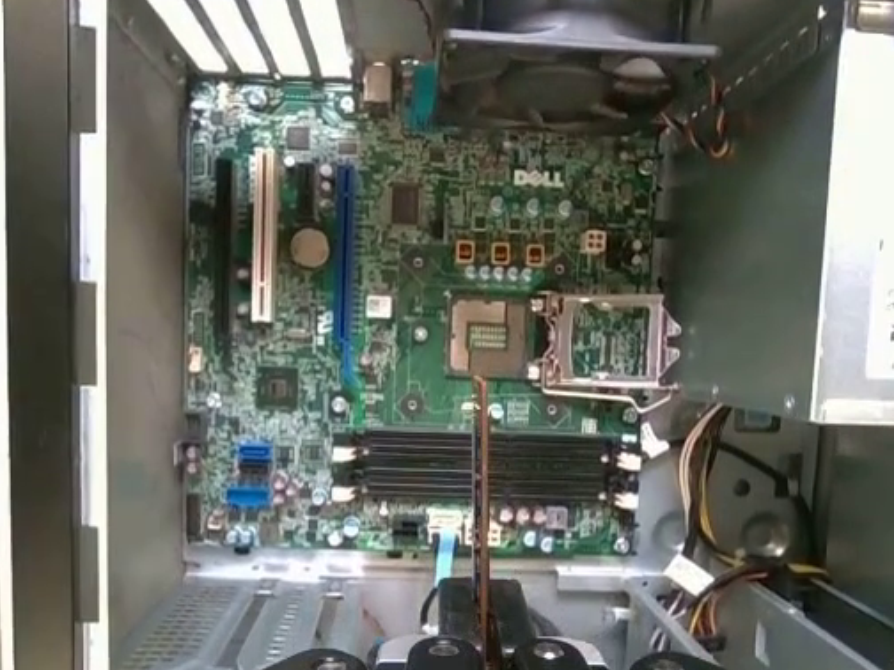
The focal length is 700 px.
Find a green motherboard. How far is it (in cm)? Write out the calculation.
Position in the image: (407, 243)
Edges: (409, 550), (423, 130)
Size in the image = sqrt((423 - 409)^2 + (550 - 130)^2) = 420 px
True size: about 22.3 cm
Distance from the camera = focal length * true size / size in the image = 700 * 22.3 / 420 = 37.2 cm
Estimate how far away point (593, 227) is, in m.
0.370
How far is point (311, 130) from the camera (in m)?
0.361
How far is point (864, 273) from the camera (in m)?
0.235
